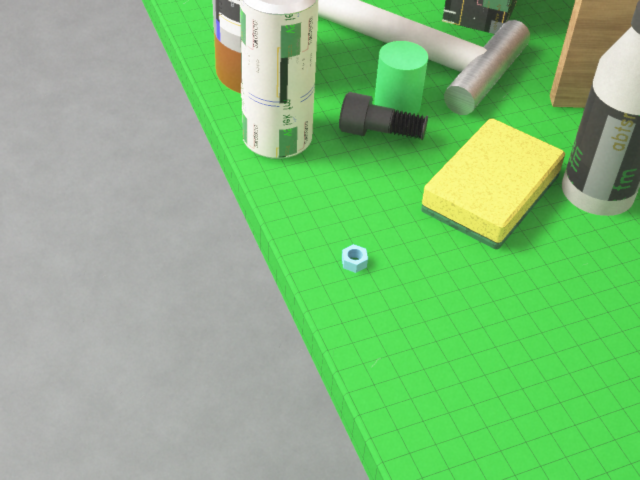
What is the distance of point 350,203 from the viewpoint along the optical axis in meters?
0.696

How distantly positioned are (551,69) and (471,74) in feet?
0.308

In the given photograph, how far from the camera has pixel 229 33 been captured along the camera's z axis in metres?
0.741

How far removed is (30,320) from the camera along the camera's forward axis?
152.6 cm

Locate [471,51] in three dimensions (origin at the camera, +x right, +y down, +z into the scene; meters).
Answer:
(0.124, -0.154, 0.789)

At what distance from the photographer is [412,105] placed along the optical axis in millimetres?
758

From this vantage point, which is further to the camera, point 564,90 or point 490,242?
point 564,90

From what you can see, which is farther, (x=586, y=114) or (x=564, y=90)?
(x=564, y=90)

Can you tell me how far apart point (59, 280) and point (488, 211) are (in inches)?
42.35

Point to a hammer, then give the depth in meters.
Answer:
(438, 47), 0.798 meters

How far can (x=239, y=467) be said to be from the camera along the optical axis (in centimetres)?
136.4

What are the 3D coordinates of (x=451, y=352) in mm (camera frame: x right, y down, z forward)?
(83, 71, 608)

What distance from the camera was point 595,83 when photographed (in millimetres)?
645

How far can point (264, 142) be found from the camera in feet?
2.330

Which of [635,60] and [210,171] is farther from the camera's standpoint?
[210,171]

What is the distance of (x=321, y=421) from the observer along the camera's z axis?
55.96 inches

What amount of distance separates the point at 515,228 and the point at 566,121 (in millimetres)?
136

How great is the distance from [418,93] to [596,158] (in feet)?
0.506

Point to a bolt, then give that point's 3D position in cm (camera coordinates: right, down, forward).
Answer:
(378, 118), at (4.4, -9.2, 72.9)
